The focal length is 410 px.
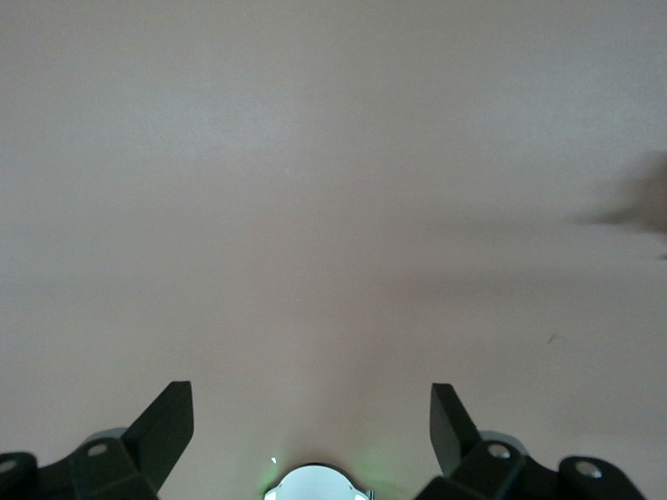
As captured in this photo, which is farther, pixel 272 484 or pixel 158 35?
pixel 272 484

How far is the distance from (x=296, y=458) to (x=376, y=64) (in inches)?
26.25

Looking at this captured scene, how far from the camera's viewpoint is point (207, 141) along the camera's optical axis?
1.982 feet

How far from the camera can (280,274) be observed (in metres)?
0.65

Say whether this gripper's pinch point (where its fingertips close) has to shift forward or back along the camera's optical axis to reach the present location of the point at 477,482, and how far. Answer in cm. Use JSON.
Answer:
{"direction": "back", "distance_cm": 7.2}

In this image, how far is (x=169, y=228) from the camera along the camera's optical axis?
0.64 m

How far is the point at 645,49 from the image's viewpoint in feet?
1.81

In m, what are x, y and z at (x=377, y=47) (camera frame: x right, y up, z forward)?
(0.058, 0.292, 0.565)

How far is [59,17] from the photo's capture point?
0.57 m

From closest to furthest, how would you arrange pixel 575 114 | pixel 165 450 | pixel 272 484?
pixel 165 450, pixel 575 114, pixel 272 484

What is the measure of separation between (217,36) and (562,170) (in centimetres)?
53.6

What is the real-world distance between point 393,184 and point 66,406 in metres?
0.69

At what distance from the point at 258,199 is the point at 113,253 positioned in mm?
258

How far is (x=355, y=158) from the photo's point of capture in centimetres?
60.1

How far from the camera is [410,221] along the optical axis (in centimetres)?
61.8

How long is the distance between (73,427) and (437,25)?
2.951 ft

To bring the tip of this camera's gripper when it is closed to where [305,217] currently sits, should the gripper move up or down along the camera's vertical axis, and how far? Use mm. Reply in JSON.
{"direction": "up", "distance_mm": 120}

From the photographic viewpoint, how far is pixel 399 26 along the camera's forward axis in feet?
1.83

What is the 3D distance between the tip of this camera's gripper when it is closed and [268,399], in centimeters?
57.5

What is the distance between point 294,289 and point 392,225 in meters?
0.18

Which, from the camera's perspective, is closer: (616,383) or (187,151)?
(187,151)

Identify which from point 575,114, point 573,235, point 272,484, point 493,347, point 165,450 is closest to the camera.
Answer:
point 165,450

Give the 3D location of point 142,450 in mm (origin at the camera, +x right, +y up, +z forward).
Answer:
(-56, -56, 115)

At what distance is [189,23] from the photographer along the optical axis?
1.865 feet

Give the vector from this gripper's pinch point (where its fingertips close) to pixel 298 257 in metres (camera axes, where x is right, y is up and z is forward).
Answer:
(-0.050, 0.057, 0.474)

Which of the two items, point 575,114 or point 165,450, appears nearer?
point 165,450

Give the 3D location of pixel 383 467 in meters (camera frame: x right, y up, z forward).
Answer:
(0.082, -0.380, 0.716)
